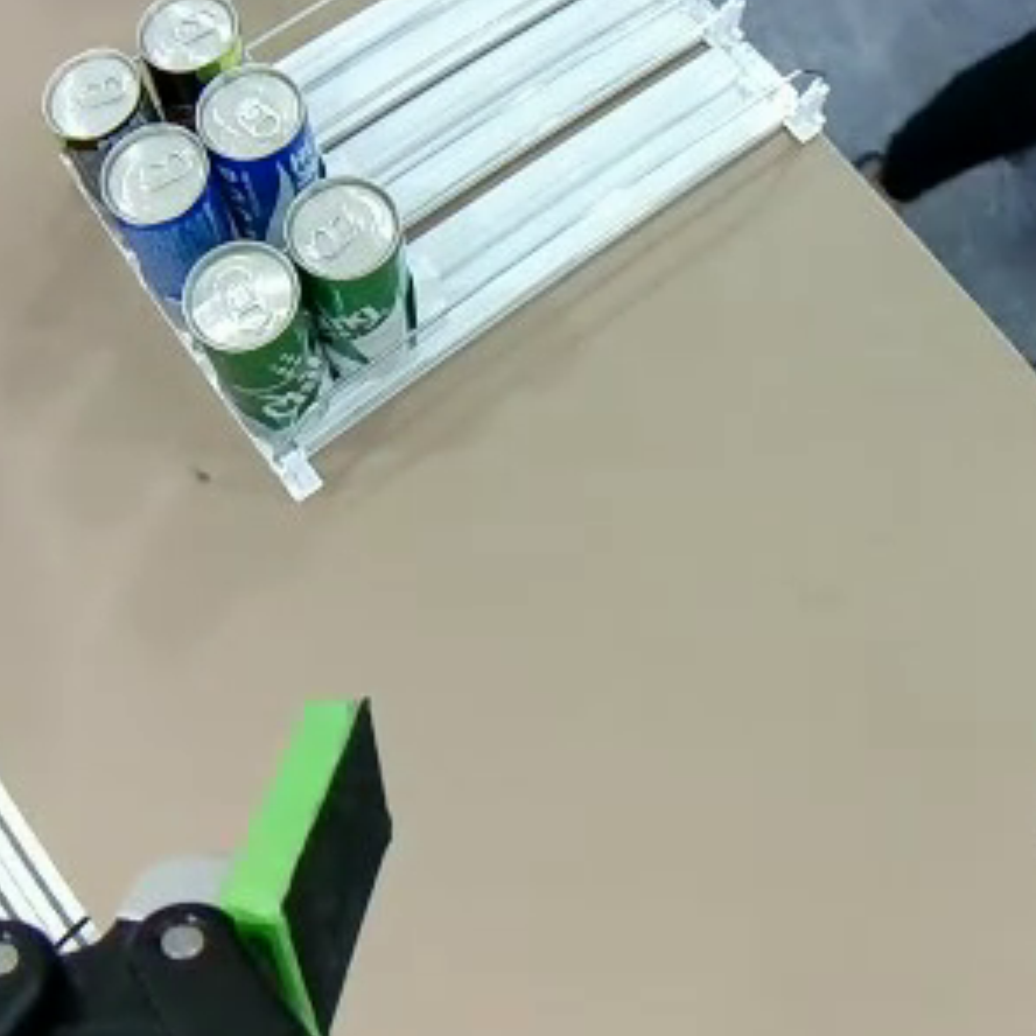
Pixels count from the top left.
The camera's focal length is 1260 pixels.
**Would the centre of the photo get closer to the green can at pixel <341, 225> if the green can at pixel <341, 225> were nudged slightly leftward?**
no

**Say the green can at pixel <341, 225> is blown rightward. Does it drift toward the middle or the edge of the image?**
the middle

